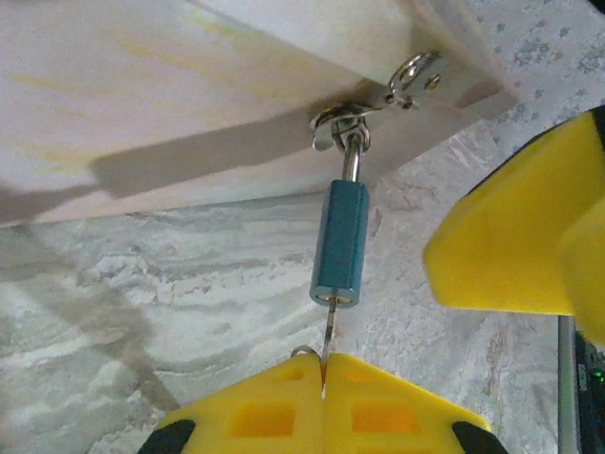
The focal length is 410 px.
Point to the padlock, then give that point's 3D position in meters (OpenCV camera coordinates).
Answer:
[340, 242], at (0.008, 0.003, 0.088)

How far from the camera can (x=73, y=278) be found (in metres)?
0.096

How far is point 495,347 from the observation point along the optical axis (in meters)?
0.263

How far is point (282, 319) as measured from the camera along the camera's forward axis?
138 millimetres

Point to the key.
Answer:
[330,324]

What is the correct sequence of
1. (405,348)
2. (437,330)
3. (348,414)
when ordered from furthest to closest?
(437,330) → (405,348) → (348,414)

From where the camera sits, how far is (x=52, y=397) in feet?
0.274

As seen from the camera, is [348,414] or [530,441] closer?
[348,414]

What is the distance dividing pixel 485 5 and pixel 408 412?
2.308ft

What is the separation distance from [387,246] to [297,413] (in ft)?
0.506

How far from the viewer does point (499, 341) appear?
0.895ft

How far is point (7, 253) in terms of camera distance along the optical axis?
88mm

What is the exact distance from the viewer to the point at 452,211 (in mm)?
116

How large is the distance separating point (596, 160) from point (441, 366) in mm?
136

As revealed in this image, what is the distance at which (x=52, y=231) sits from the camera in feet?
0.318

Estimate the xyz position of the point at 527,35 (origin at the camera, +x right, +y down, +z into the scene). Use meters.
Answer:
(0.334, -0.284, 0.591)

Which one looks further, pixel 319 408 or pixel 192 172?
pixel 192 172

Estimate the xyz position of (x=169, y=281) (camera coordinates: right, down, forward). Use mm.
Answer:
(-36, 15, 113)

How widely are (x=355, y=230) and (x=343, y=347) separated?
78 millimetres
